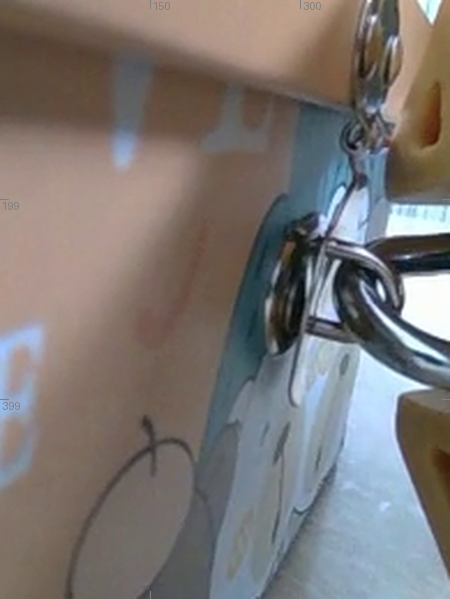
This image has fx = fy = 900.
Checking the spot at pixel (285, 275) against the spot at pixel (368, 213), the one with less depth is the spot at pixel (285, 275).
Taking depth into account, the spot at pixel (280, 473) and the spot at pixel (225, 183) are 50mm apart.
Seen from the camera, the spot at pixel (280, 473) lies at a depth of 103mm.
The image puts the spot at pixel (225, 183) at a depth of 61mm.
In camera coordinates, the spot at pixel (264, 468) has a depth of 93mm.
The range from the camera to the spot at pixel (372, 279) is 78mm.
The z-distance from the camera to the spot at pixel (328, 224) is 88mm.
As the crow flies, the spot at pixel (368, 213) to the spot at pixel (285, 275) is 31mm.
